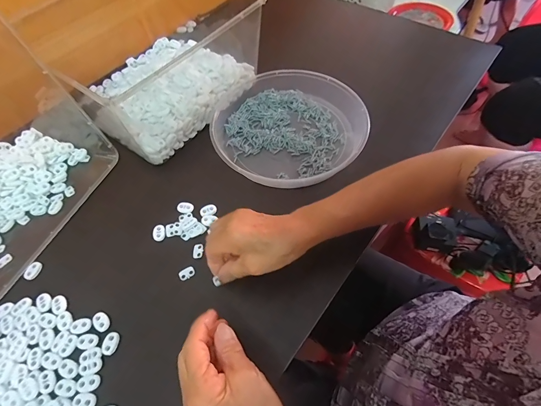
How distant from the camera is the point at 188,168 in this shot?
1.543 feet

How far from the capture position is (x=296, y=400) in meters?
0.46

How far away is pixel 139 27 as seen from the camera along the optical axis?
0.63 m

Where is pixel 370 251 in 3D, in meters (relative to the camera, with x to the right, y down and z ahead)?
(0.178, 0.086, 0.532)

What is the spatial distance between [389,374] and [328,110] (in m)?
0.39

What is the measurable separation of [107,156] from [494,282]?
80.4 cm

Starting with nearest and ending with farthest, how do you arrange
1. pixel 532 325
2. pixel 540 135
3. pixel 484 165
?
pixel 532 325 < pixel 484 165 < pixel 540 135

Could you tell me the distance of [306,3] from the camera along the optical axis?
78.2cm

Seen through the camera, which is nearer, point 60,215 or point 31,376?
point 31,376

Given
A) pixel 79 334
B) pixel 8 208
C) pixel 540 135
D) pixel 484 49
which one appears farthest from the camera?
pixel 540 135

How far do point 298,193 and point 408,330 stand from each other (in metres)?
0.23

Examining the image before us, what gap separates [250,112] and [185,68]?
13.1 centimetres

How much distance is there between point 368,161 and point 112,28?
0.76 m

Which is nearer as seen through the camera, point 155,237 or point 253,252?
point 253,252

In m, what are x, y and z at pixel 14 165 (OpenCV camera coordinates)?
(-0.373, -0.054, 0.438)

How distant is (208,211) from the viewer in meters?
0.41

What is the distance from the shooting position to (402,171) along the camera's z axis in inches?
13.28

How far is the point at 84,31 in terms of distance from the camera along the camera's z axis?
563 mm

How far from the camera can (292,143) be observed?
0.47 metres

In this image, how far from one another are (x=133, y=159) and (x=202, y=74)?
0.18 metres

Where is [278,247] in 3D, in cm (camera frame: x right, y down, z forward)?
(0.8, 4.5, 30.3)

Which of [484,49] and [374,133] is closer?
[484,49]

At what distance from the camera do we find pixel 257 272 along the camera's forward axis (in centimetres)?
30.9
